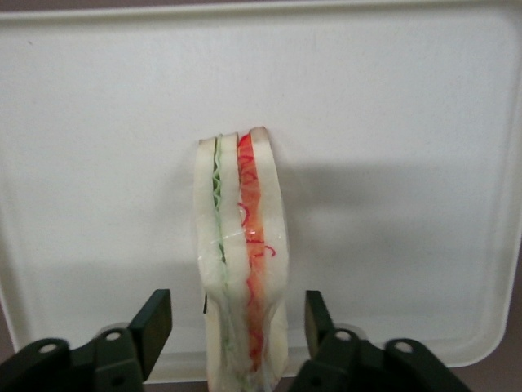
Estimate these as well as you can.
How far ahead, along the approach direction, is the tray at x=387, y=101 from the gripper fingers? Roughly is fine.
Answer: 6 cm in the pointing direction.
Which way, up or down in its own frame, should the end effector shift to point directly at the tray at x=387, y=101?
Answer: It's up in the gripper's frame.
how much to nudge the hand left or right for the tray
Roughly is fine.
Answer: Roughly 9 cm right.
